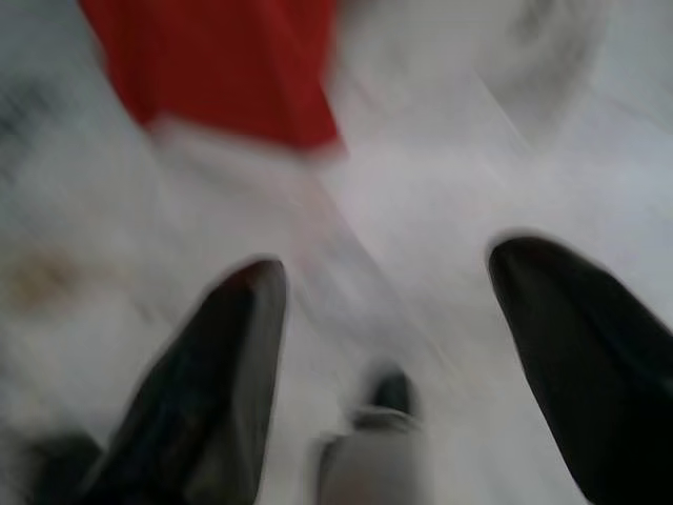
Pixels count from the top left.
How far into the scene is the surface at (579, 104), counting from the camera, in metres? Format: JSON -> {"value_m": 0.631}
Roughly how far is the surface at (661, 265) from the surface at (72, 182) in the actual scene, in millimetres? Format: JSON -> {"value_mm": 1001}
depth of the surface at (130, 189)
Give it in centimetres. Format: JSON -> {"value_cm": 79.0}
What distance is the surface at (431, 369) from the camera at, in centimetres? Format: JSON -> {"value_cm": 63.2}
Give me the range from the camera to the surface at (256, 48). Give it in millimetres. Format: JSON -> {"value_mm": 514}
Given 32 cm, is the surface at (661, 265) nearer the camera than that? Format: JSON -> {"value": false}
